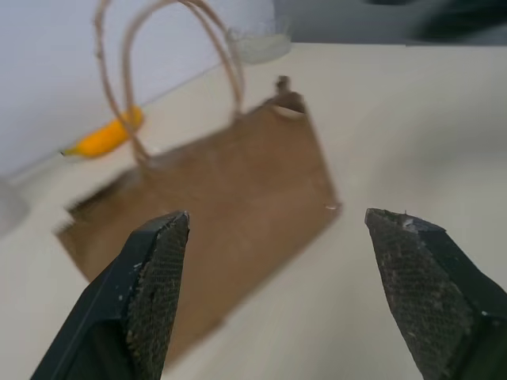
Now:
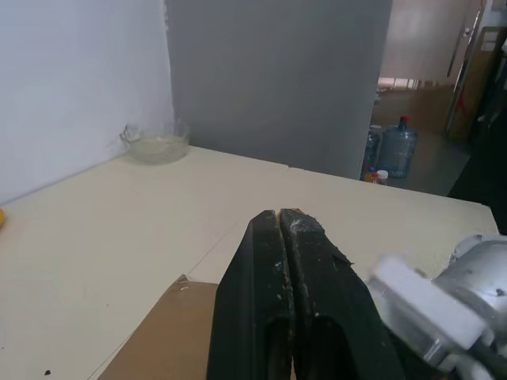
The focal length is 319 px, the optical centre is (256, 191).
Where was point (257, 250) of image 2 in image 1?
on the gripper
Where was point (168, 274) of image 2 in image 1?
hidden
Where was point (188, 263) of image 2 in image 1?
hidden
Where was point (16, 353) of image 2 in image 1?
hidden
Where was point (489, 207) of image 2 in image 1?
out of view
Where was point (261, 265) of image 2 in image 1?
on the gripper
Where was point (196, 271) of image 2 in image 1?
hidden
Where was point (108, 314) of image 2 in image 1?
hidden
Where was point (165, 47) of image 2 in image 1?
out of view
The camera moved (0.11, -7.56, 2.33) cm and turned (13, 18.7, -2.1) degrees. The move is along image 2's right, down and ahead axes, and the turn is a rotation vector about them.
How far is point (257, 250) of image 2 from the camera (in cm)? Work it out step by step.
Match in image 1: it moves with the camera, so can't triangulate
Depth by eye: about 7.3 cm
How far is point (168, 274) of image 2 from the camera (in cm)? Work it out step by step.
Match in image 1: hidden, so can't triangulate
Depth by eye: about 43.4 cm
